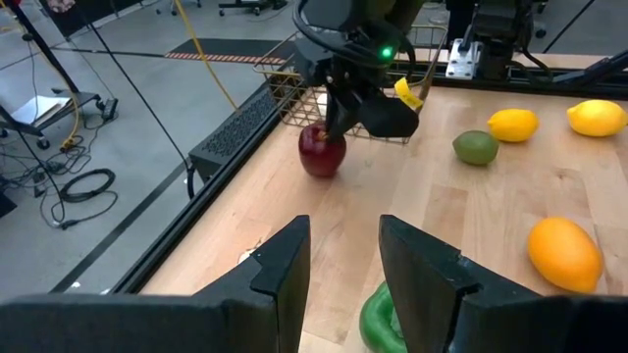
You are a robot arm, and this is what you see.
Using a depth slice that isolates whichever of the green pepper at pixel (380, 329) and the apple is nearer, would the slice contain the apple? no
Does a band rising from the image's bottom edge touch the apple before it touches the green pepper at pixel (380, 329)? no
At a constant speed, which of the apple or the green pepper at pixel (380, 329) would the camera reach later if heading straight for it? the apple
